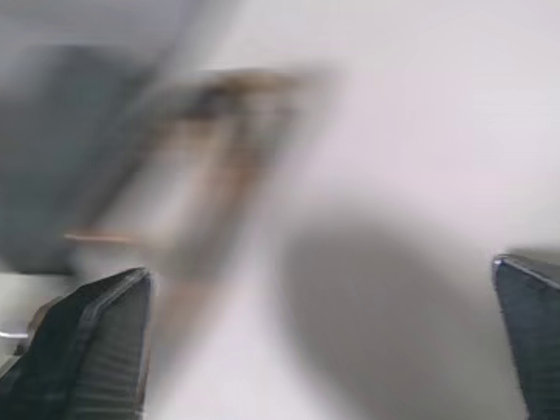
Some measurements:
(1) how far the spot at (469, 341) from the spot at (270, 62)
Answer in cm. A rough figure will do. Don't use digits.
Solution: Eight centimetres.
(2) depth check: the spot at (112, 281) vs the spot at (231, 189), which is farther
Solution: The spot at (231, 189).
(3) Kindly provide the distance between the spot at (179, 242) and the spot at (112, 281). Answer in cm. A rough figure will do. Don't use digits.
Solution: Five centimetres.
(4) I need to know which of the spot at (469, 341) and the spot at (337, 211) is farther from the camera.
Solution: The spot at (337, 211).
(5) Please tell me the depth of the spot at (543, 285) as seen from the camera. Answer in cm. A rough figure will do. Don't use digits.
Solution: Eight centimetres.
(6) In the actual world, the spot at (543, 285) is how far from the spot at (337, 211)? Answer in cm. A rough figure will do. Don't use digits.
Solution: Five centimetres.
